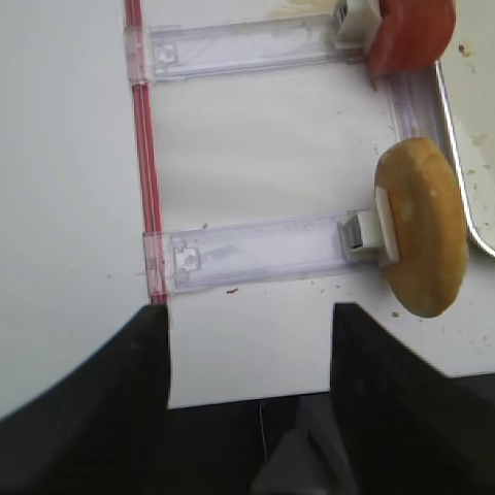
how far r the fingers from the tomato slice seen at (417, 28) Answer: I'd put it at 233 mm.
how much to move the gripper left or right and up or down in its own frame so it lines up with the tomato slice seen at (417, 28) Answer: Move the gripper 96 mm to the right and 68 mm up.
